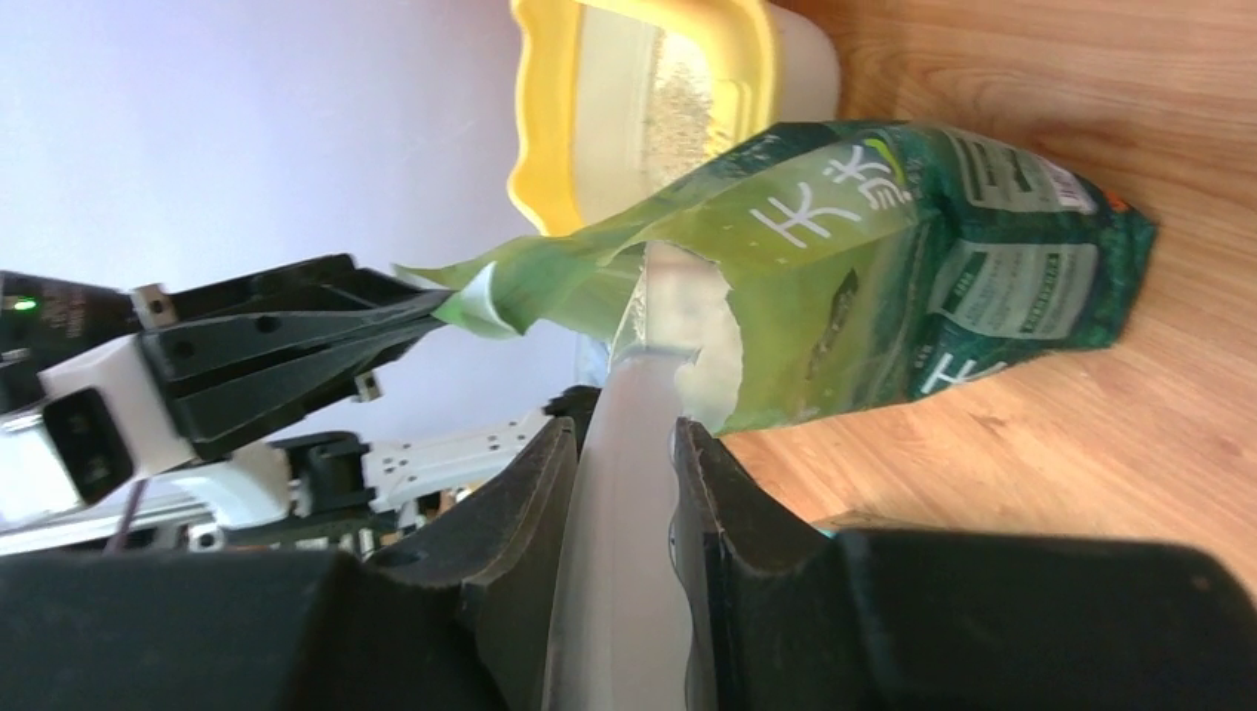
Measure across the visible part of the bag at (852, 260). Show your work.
Physical span: about 29.5 cm
Edge pixels: (481, 333), (1130, 207)
Span in the image = sqrt((1130 - 481)^2 + (333 - 207)^2) = 661 px
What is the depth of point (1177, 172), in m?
0.27
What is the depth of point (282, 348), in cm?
27.3
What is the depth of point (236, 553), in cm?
3.4
